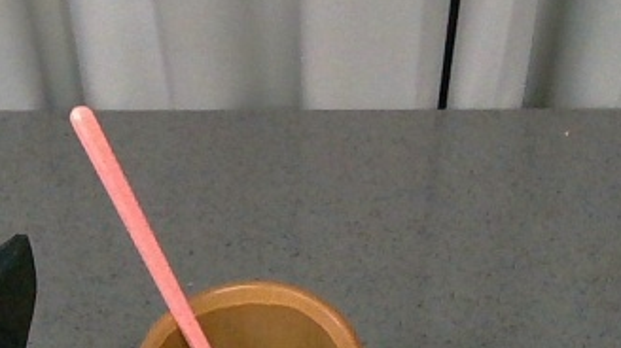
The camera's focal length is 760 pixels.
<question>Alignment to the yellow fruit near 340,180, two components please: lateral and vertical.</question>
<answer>I don't see the yellow fruit anywhere in the frame.</answer>
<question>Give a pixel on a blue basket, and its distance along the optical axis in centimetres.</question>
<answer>No blue basket in view, so I can't say.</answer>
